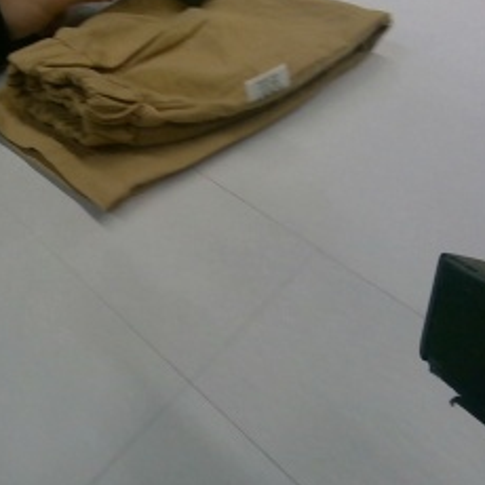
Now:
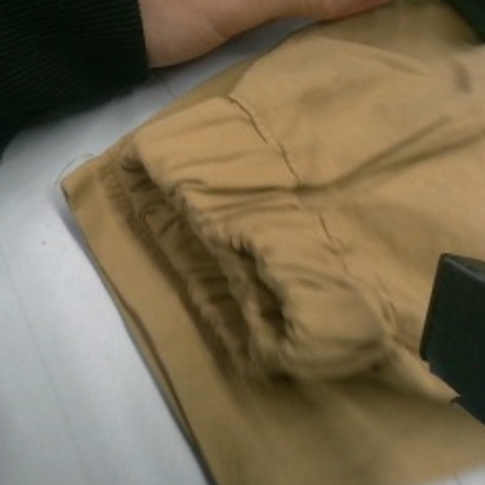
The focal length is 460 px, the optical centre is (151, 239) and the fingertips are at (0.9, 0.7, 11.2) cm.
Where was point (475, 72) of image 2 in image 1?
[182, 17]
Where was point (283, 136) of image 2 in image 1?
[84, 47]
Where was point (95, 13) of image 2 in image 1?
out of view
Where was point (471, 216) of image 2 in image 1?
[182, 67]
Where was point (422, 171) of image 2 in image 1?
[160, 58]
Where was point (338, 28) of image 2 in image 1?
[113, 9]
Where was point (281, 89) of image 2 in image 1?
[79, 31]
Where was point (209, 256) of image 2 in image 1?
[59, 105]
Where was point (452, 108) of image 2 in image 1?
[165, 27]
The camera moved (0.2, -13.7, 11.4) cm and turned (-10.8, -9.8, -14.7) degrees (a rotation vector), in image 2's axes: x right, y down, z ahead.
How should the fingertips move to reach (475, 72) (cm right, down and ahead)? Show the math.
In image 1: (182, 17)
Lens distortion: small
Corrected for the turn = (182, 17) rotated by (10.8, 9.8, 14.7) degrees = (349, -84)
Disparity in y = -84 - 72 = -156 px
Pixels from centre = -84 - 239 = -323 px
Depth = (focal length · move down - pixels from centre · move ahead) / disparity = (460 · (-13.7) - (-323) · 11.4) / (-156) = (-6302 - (-3682.2)) / (-156) = -2619.8 / (-156) = 16.8 cm
Right of the camera ≈ 12.0 cm
Down from the camera ≈ -6.2 cm
From the fingertips = (right, down, depth) - fingertips = (12.0, -6.2, 16.8) - (0.9, 0.7, 11.2) = (11.1, -6.9, 5.6) cm
Would closing now pinch that exact spot? no
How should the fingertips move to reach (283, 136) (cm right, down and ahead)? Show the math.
In image 1: (84, 47)
Lens distortion: small
Corrected for the turn = (84, 47) rotated by (10.8, 9.8, 14.7) degrees = (228, -66)
Disparity in y = -66 - 136 = -202 px
Pixels from centre = -66 - 239 = -305 px
Depth = (focal length · move down - pixels from centre · move ahead) / disparity = (460 · (-13.7) - (-305) · 11.4) / (-202) = (-6302 - (-3477)) / (-202) = -2825 / (-202) = 14.0 cm
Right of the camera = (x - centre x) · depth / focal length = (283 - 151) · 14.0 / 460 = 4.0 cm
Down from the camera = (y - centre y) · depth / focal length = (136 - 239) · 14.0 / 460 = -3.1 cm
From the fingertips = (right, down, depth) - fingertips = (4.0, -3.1, 14.0) - (0.9, 0.7, 11.2) = (3.1, -3.8, 2.8) cm
Would closing now pinch that exact spot? no
